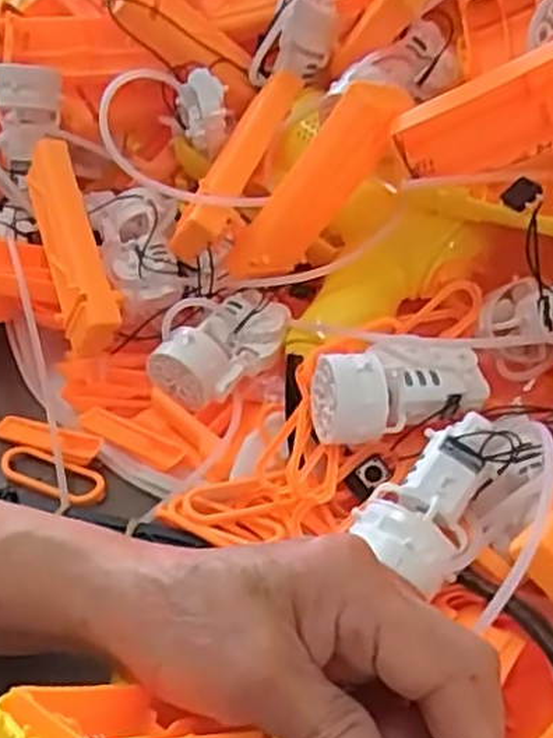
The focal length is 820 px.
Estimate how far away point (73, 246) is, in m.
0.39
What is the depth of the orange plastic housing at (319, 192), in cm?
36.8
